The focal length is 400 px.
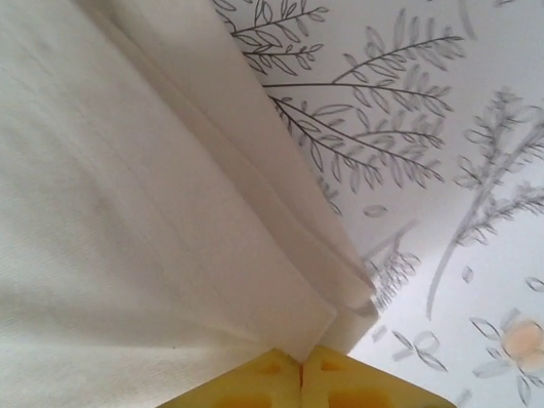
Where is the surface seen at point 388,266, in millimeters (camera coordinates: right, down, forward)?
(32, 17, 108)

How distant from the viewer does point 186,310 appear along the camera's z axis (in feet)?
0.343

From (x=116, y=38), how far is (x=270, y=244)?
0.059m

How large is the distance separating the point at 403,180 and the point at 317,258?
0.100ft

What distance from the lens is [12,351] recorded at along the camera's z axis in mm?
107

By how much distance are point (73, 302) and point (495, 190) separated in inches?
4.52

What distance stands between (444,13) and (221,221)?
0.074m

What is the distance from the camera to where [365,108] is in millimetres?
99

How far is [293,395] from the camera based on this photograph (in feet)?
0.221

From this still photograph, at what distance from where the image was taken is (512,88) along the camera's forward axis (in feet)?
0.324

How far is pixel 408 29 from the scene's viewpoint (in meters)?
0.095

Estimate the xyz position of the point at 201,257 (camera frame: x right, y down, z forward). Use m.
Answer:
(-0.017, 0.013, 0.100)

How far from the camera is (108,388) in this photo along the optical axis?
0.110 meters

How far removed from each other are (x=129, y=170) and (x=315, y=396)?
0.215 feet

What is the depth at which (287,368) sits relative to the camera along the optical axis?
0.078 m

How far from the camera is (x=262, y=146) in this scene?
99mm

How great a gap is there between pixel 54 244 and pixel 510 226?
0.120 m

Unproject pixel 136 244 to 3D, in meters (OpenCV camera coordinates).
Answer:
(-0.033, 0.010, 0.101)
